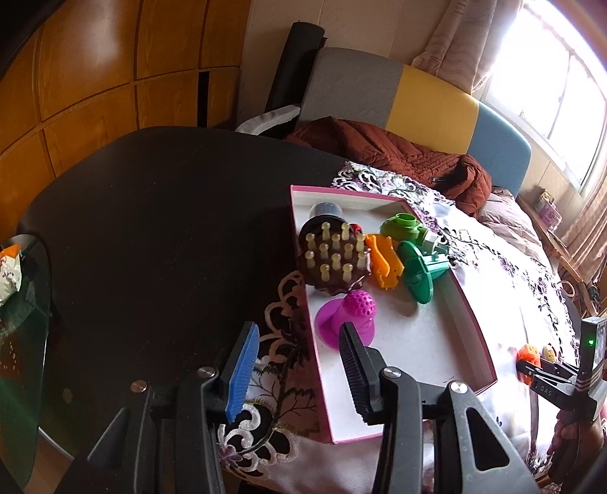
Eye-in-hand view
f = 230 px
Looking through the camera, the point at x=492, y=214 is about 57.7 centimeters away.
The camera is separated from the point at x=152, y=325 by 18.0 centimeters.
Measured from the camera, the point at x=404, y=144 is 72.1 centimeters away.
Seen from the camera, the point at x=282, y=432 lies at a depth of 14.2 centimeters.
